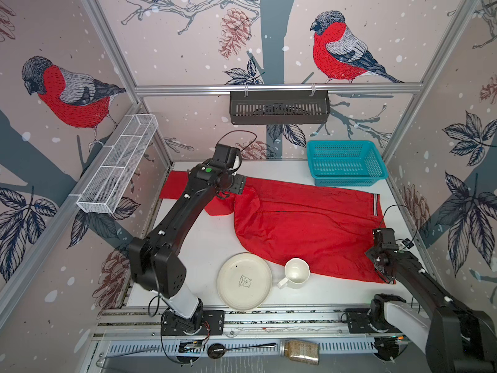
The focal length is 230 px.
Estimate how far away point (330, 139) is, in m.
1.197
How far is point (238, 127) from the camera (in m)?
1.150
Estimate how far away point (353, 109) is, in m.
1.060
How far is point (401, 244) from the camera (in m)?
0.777
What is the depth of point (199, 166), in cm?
59.2
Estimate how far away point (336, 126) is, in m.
1.140
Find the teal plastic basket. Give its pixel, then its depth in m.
(354, 162), 1.240 m
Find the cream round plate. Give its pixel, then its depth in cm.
(244, 282), 83.2 cm
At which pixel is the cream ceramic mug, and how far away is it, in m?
(297, 270), 0.817 m
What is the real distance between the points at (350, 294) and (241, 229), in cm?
46.8
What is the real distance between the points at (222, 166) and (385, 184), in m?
0.882
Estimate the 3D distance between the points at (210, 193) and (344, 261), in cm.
59.9
